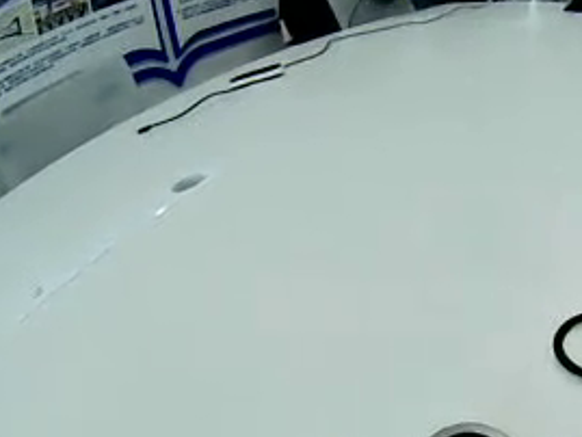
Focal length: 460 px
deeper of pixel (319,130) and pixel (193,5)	Pixel (193,5).
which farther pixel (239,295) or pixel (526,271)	Pixel (239,295).
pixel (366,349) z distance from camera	9.4 inches.
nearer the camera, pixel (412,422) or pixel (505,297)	Pixel (412,422).
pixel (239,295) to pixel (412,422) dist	6.3 inches.
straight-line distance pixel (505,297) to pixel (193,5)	94.5 inches.
